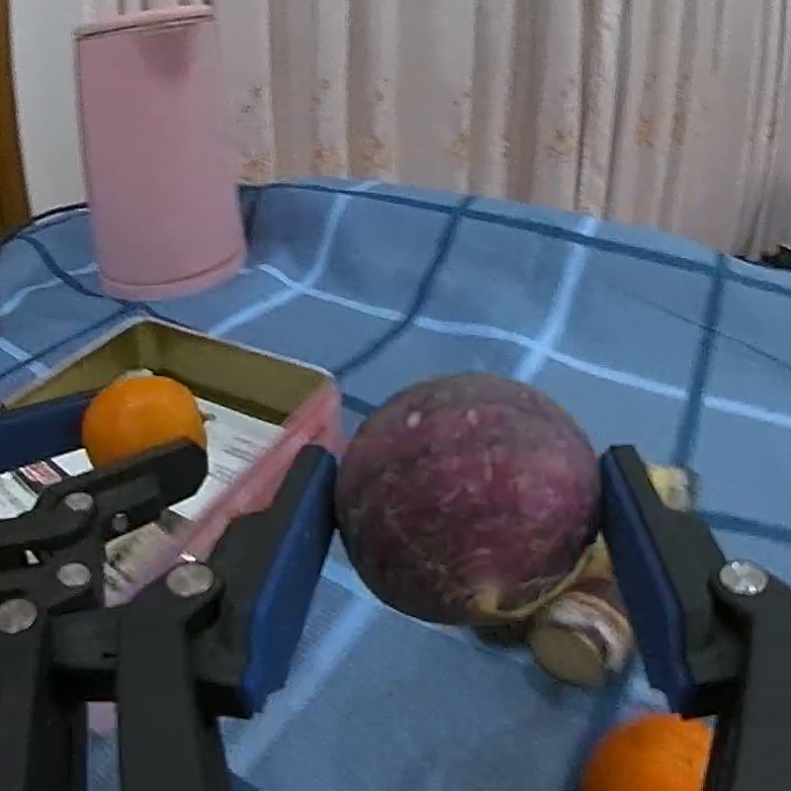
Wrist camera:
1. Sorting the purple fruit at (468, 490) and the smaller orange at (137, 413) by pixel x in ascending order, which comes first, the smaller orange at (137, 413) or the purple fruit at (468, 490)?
The smaller orange
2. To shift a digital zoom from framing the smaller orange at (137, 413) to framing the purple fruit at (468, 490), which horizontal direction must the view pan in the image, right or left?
Right
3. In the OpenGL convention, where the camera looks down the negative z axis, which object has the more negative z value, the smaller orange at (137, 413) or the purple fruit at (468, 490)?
The smaller orange
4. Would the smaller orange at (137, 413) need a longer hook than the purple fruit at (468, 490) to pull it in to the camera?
Yes
